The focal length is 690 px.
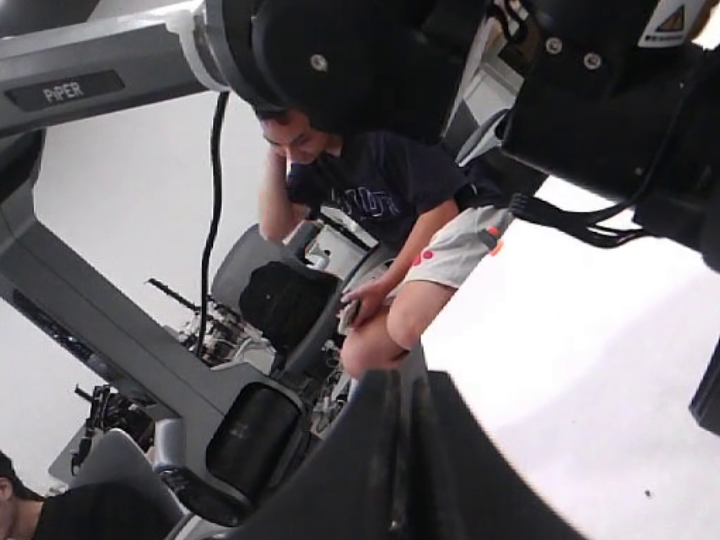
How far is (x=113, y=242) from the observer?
3779 millimetres

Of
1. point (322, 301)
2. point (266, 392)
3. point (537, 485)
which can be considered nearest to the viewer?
point (537, 485)

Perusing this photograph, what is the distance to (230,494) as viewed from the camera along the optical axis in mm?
505

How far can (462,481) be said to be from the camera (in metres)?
0.083

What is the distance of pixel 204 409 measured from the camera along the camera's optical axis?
52.0 centimetres

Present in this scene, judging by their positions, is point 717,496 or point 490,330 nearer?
point 717,496

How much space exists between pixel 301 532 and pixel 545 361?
44.8 cm

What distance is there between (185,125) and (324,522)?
3765mm

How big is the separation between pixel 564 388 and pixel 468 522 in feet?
1.319

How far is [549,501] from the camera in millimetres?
394

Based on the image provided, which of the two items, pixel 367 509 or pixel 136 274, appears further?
pixel 136 274

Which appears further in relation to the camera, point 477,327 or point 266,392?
point 477,327

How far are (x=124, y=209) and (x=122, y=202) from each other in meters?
0.040

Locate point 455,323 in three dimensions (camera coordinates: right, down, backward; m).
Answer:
(0.101, 0.056, -0.730)

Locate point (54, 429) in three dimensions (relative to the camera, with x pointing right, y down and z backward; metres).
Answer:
(-1.592, 0.826, -3.777)

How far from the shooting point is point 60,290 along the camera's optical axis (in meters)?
0.480

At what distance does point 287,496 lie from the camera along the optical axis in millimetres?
81

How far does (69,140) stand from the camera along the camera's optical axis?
369.3cm

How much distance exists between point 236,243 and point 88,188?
2.725 feet

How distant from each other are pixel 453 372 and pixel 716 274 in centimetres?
30.5

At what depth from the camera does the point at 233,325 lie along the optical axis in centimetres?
382.6

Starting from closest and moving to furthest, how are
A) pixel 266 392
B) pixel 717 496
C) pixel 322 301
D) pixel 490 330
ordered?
pixel 717 496
pixel 266 392
pixel 490 330
pixel 322 301

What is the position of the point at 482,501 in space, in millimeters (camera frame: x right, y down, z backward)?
(14, 26, -78)
